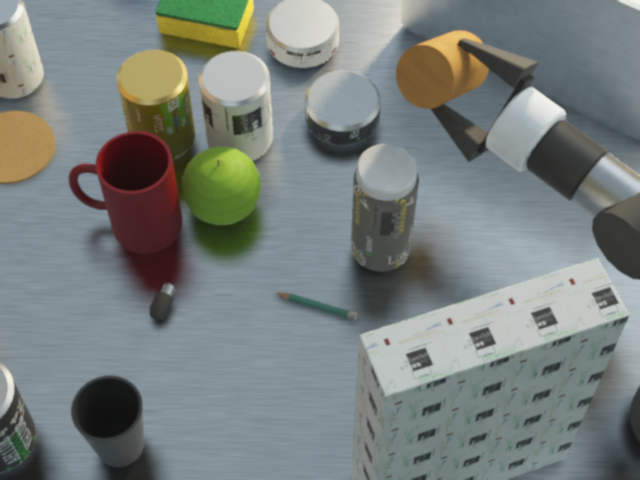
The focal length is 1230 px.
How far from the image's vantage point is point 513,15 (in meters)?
1.328

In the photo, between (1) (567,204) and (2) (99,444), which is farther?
(1) (567,204)

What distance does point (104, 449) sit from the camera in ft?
3.701

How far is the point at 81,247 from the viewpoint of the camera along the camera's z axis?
1312 mm

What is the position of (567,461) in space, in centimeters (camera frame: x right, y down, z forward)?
(23.8, 21.3, 118.6)

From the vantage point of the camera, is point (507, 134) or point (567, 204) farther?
point (567, 204)

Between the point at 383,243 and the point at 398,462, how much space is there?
0.280 m

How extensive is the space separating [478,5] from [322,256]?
0.326 metres

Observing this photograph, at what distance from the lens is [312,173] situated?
1.361m

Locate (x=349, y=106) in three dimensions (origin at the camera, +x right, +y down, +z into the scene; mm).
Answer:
(33, -148, 1366)

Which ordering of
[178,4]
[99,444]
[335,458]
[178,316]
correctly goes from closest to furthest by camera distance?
1. [99,444]
2. [335,458]
3. [178,316]
4. [178,4]

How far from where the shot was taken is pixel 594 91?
135.5 centimetres

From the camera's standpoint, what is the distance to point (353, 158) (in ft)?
4.501

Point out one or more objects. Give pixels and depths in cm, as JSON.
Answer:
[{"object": "can", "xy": [302, 32], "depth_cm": 142.2}, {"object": "jar", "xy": [383, 207], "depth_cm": 118.5}]

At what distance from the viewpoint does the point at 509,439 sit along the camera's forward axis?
1.080m

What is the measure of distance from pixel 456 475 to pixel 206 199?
38.3 cm

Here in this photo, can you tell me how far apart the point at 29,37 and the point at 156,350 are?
387 mm

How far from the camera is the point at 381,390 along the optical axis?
35.70 inches
